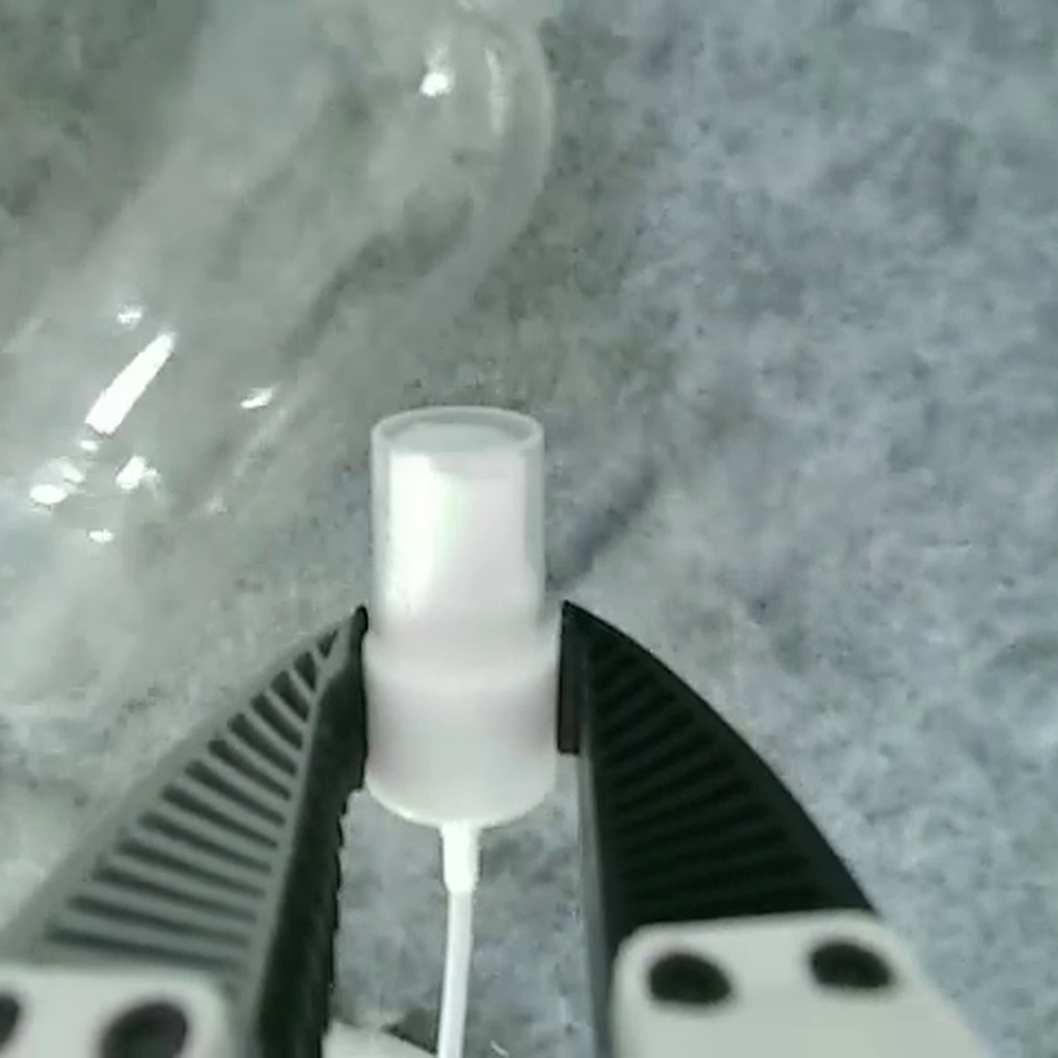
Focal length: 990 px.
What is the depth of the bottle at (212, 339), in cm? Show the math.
True size ≈ 5.7 cm
Edge pixels: (42, 209), (359, 452)
Size in pixels = √((359 − 42)² + (452 − 209)²) = 399 px
Depth = focal length × true size ÷ size in pixels = 990 × 5.7 ÷ 399 = 14.1 cm
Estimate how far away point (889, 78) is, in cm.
13.8
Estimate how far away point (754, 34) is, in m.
0.137
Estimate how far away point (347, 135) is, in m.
0.141
